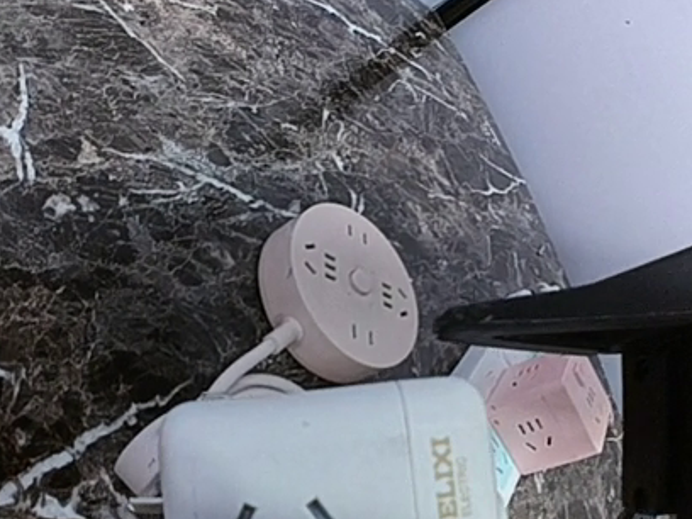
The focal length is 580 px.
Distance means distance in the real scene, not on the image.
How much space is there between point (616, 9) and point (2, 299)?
0.810 m

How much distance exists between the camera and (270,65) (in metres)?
0.411

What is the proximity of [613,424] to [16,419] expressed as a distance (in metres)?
0.625

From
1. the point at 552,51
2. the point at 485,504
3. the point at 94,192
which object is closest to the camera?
the point at 485,504

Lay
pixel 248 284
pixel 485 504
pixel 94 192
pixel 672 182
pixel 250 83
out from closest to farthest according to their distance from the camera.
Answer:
pixel 485 504 → pixel 94 192 → pixel 248 284 → pixel 250 83 → pixel 672 182

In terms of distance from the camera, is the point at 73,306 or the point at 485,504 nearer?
the point at 485,504

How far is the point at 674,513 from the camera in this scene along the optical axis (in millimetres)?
136

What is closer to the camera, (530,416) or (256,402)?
(256,402)

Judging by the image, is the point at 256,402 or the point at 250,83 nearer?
the point at 256,402

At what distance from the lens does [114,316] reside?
0.777ft

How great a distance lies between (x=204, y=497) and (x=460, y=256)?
42.8cm

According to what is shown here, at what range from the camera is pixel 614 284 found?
12.3 cm

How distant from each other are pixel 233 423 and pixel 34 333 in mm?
154

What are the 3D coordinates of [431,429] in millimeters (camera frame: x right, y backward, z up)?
(14, -91, -27)

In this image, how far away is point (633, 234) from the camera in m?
0.705

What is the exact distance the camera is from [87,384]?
214 mm

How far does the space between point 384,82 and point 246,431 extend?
0.496m

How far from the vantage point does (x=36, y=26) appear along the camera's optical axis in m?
0.266

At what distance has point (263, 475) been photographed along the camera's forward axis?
0.290 ft

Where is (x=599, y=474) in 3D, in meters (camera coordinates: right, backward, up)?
(0.260, -0.528, -0.217)

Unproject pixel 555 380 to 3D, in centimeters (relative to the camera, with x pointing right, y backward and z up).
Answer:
(12.6, -32.9, -7.2)

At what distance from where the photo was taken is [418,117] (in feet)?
1.847

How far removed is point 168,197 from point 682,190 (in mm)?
647
